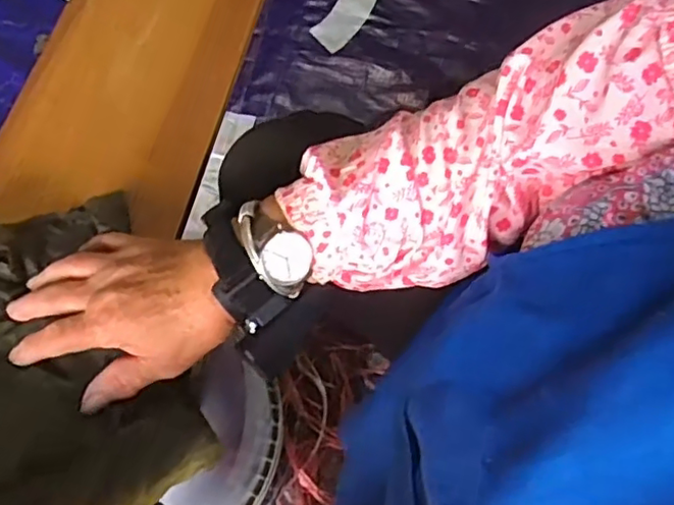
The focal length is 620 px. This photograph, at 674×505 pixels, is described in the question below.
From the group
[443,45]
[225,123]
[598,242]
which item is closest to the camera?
[598,242]

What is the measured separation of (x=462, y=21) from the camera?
3.731 ft

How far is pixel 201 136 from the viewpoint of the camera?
1.722ft

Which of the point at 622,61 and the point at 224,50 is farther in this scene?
the point at 224,50

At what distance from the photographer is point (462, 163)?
33.8 centimetres

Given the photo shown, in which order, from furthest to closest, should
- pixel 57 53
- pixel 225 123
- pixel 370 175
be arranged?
pixel 225 123 → pixel 57 53 → pixel 370 175

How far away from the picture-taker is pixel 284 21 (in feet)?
3.64

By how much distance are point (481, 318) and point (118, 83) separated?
0.37 meters

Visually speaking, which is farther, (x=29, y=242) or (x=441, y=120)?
(x=29, y=242)

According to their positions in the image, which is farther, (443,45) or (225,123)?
(443,45)

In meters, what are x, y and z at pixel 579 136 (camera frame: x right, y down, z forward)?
(0.116, -0.056, 0.291)

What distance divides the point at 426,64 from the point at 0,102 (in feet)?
2.39

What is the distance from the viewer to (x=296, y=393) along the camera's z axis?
823mm

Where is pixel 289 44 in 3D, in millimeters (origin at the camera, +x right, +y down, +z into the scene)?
(-86, -377, 1089)

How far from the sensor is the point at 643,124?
265mm

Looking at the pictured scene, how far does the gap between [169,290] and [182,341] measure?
0.03 metres

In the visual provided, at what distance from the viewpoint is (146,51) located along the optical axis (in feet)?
1.75

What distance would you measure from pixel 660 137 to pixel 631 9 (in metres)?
0.06

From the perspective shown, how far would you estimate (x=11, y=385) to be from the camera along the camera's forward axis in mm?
389

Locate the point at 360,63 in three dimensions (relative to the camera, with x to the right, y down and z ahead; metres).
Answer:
(0.042, -0.335, 1.067)

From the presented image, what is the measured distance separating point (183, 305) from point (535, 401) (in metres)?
0.21

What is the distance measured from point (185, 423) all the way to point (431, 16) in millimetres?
955

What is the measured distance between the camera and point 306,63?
1066 mm
